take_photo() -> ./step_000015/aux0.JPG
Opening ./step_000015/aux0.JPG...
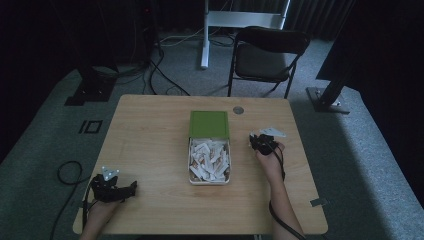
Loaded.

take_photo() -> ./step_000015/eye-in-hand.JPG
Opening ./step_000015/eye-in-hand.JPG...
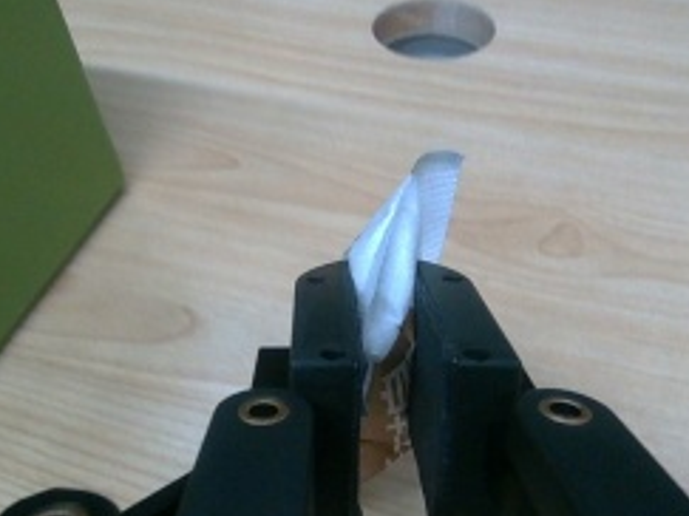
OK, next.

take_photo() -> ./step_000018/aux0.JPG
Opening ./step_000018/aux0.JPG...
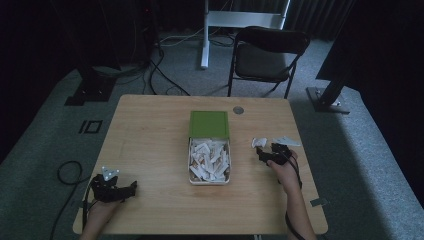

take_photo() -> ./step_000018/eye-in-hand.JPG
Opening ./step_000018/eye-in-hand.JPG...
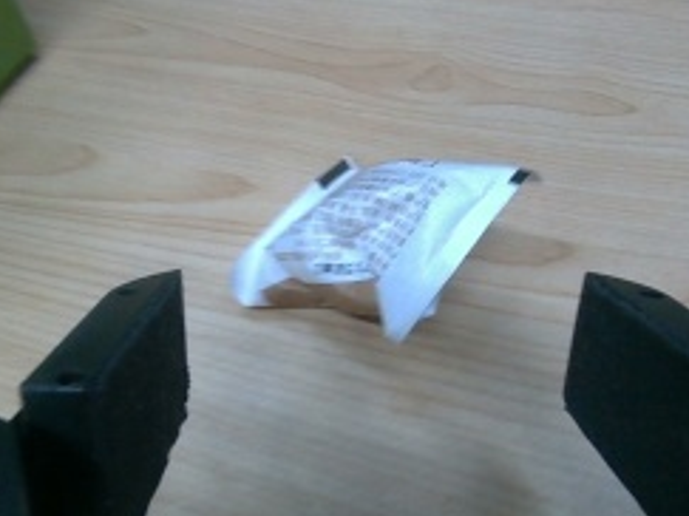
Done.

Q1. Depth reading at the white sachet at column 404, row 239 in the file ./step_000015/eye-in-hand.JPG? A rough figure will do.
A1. About 0.11 meters.

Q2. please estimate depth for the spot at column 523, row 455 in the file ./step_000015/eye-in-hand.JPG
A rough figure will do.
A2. About 0.07 meters.

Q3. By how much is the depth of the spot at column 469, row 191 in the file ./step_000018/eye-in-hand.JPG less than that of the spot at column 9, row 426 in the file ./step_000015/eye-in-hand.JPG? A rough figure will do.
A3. 0.02 meters.

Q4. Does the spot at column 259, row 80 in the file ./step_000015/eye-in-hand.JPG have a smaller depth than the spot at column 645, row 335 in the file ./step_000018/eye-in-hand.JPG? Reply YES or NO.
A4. NO.

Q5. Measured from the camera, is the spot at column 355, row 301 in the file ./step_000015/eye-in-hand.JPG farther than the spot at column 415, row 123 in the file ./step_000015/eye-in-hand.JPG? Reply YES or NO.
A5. NO.

